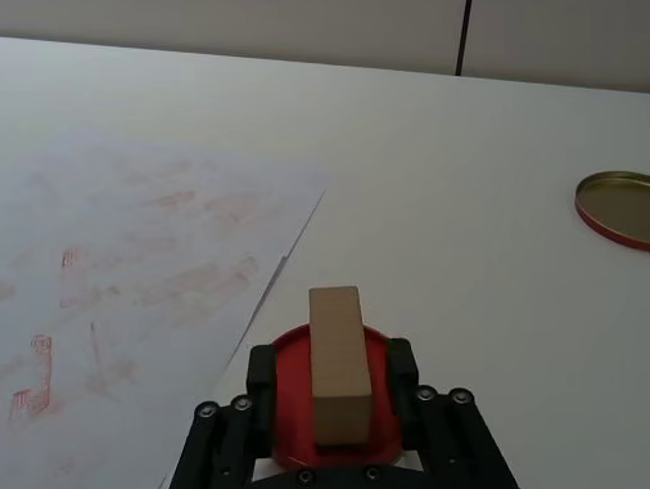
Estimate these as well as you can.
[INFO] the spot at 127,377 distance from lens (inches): 8.4
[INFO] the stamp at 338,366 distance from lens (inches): 6.3
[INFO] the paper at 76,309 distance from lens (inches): 9.5
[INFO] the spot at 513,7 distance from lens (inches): 14.7
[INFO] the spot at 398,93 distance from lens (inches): 15.5
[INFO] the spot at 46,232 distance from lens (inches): 11.1
